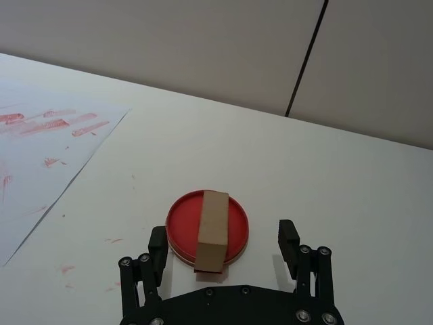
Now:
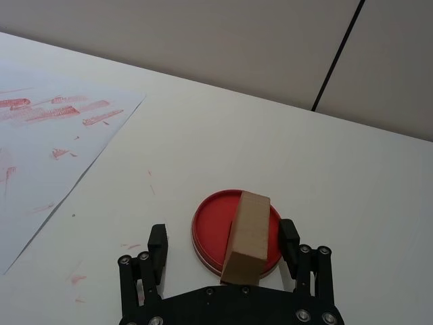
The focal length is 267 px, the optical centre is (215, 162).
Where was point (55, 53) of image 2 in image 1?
[47, 70]
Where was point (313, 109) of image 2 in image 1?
[286, 114]
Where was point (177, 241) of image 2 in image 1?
hidden
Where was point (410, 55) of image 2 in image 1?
[365, 64]
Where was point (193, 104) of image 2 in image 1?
[173, 114]
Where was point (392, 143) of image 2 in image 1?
[356, 143]
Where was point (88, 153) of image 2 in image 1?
[77, 161]
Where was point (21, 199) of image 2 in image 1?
[17, 203]
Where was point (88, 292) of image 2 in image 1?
[77, 280]
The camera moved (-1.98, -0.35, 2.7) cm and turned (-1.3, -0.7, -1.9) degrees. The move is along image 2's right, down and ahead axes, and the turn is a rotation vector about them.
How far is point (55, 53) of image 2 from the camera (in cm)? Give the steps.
Same point in image 1: (47, 70)
Lens distortion: small
Corrected for the turn = (47, 70) rotated by (1.3, 0.7, 1.9) degrees = (53, 58)
Disparity in y = 58 − 53 = 5 px, too small to triangulate
Estimated depth ≈ 33.3 cm
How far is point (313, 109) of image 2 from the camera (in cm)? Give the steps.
Same point in image 1: (286, 114)
Lens distortion: small
Corrected for the turn = (286, 114) rotated by (1.3, 0.7, 1.9) degrees = (291, 110)
Disparity in x = 291 − 313 = -22 px
Pixels from centre = 291 − 215 = 76 px
Depth = (focal length × move right − pixels from centre × move ahead) / disparity = (267 × (-1.98) − 76 × 2.7) / (-22) = (-528.66 − 205.2) / (-22) = -733.86 / (-22) = 33.4 cm
